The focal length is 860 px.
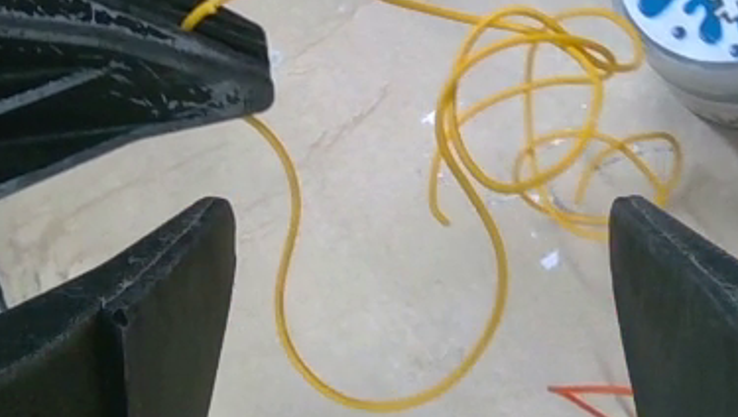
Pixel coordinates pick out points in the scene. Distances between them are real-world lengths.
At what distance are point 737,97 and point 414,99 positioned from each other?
0.134 metres

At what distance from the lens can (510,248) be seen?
30.3 centimetres

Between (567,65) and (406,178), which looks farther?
(406,178)

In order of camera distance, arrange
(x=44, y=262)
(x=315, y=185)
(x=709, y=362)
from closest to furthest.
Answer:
(x=709, y=362)
(x=315, y=185)
(x=44, y=262)

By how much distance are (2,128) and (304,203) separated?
18.6 cm

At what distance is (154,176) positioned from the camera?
1.283 feet

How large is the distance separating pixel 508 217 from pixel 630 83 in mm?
64

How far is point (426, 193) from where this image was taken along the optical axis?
12.69 inches

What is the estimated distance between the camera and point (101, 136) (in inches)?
6.90

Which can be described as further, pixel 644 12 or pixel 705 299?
pixel 644 12

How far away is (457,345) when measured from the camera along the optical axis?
1.014 feet

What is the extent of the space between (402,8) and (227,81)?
18.0 centimetres

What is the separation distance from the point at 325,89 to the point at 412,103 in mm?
41

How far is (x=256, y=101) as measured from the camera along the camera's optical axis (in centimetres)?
17.8

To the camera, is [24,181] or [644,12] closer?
[24,181]

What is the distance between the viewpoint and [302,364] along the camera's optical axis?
339 mm

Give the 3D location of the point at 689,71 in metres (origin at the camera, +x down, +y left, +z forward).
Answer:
(-0.035, -0.083, 0.214)

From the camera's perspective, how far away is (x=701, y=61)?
0.209 meters

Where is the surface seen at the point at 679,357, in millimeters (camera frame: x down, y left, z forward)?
(19, -40, 110)

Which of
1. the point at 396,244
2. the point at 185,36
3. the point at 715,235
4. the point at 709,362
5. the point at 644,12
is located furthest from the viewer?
the point at 396,244

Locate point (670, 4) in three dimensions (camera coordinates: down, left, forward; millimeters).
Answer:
(-53, -79, 214)

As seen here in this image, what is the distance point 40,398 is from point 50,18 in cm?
8.0

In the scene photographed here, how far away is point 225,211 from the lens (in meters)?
0.144
